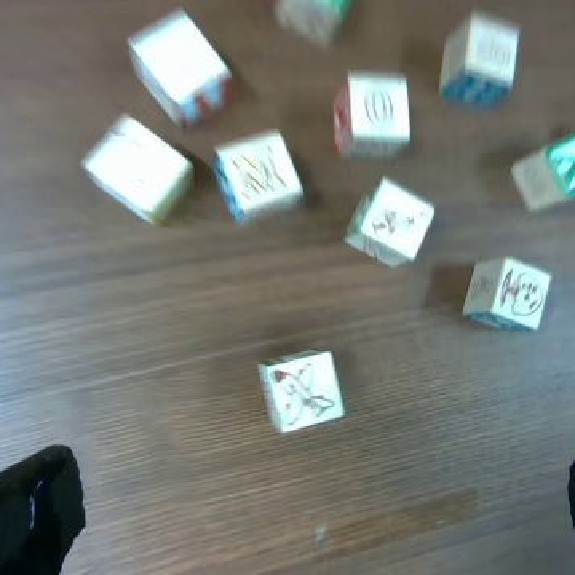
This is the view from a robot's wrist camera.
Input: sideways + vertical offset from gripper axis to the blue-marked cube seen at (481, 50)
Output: You'd move 0.075 metres to the right and 0.066 metres up.
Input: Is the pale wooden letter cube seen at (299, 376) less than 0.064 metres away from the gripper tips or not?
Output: No.
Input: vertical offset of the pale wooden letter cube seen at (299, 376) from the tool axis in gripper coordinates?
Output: Go 0.063 metres down.
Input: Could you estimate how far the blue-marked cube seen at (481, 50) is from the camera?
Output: It's 0.263 metres away.
